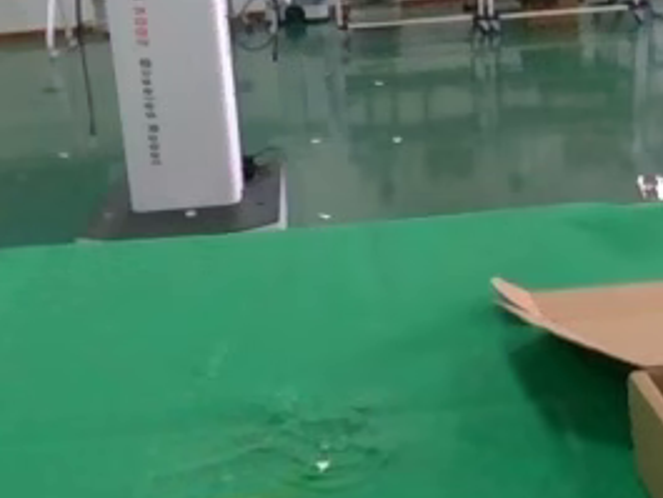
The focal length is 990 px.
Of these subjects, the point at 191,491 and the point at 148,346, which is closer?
the point at 191,491

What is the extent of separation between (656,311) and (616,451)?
0.160 meters

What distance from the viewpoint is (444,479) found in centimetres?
50.8

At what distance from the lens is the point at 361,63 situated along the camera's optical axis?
5.143 meters

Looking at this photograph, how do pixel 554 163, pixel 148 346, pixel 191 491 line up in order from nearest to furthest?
pixel 191 491 < pixel 148 346 < pixel 554 163

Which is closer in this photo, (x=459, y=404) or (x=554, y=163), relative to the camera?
(x=459, y=404)

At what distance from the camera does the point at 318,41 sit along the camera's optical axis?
5671 millimetres

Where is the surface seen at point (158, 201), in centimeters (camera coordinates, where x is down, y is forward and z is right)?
(-14.3, 290.8, -51.5)

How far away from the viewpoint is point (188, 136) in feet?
9.290

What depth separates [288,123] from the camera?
13.996 ft

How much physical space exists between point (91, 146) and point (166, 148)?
5.426 feet

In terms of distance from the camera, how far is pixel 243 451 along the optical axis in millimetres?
545

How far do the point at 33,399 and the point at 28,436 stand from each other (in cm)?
4.4

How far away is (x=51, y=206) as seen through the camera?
366.0 centimetres

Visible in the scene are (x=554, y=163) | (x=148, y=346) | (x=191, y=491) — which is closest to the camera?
(x=191, y=491)

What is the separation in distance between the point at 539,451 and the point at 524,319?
0.102 m

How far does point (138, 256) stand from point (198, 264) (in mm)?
60

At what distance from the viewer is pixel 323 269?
2.534 feet

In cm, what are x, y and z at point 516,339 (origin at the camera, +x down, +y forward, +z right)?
(5.8, 65.2, 12.1)

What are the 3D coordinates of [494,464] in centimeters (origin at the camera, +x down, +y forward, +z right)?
(11.1, 52.0, 8.4)

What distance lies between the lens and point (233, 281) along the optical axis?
2.485 feet

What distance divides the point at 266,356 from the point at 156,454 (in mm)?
122

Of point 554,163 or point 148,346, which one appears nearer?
point 148,346
